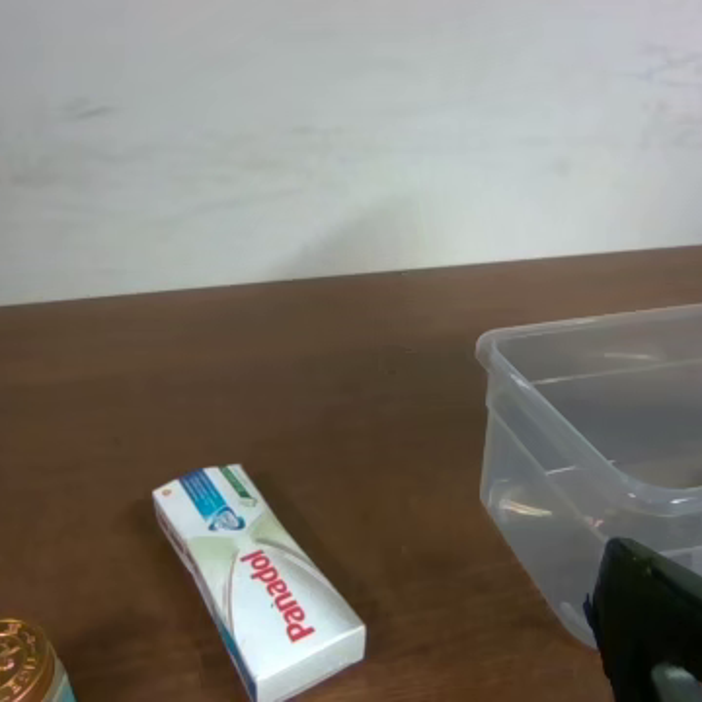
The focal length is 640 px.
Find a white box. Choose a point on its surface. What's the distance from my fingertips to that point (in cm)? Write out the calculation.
Where the fingertips would meet: pixel (287, 576), depth ~ 9.5 cm
White box: pixel (289, 624), depth ~ 26.0 cm
Forward = object depth - fingertip depth = 26.0 - 9.5 = 16.5 cm
Right of the fingertips ~ -0.1 cm
Down from the fingertips ~ 7.9 cm
Distance = sqrt(forward**2 + right**2 + down**2) = sqrt(16.5**2 + (-0.1)**2 + 7.9**2) = 18.3 cm
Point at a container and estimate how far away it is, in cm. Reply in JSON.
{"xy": [646, 398], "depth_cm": 36.1}
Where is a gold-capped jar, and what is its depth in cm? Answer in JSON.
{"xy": [22, 675], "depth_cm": 21.4}
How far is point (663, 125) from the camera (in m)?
0.65
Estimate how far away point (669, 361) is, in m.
0.35
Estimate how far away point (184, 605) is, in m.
0.30
